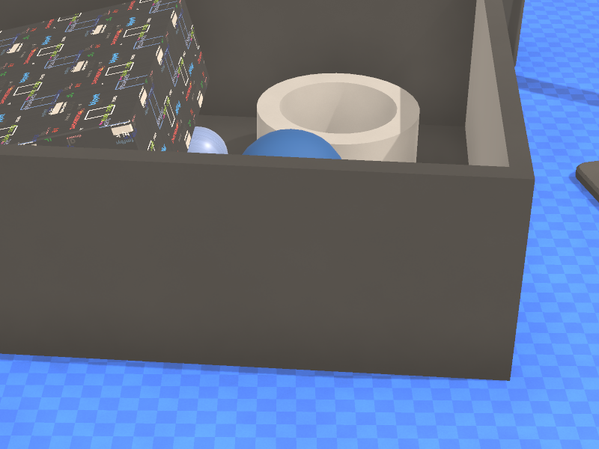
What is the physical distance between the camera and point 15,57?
824 millimetres

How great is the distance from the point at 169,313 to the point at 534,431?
7.62 inches

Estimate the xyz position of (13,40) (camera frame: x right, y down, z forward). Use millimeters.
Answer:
(-188, -121, 854)

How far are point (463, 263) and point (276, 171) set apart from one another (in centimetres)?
10.4

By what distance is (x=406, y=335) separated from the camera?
2.185 ft

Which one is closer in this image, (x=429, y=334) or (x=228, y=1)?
(x=429, y=334)

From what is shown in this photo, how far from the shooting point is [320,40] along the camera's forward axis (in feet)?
2.940

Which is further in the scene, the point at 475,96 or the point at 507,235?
the point at 475,96

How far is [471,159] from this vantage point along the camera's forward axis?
2.801 feet

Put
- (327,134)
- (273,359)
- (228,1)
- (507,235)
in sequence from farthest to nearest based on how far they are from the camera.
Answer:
(228,1) > (327,134) > (273,359) > (507,235)

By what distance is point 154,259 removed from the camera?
652 millimetres

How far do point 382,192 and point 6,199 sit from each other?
0.185 metres

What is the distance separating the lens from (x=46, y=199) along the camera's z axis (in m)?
0.638

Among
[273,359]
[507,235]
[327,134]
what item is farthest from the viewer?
[327,134]

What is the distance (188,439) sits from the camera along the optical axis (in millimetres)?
633

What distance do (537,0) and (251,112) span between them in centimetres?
34.6

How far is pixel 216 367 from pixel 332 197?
4.72 inches

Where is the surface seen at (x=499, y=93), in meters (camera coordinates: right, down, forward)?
(0.107, -0.070, 0.696)

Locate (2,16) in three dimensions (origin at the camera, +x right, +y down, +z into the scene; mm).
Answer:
(-206, -144, 903)

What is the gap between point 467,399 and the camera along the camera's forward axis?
2.173 feet

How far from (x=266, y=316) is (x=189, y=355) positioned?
4.9 cm

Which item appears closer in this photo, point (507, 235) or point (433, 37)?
point (507, 235)

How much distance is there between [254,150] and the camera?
73.5 cm
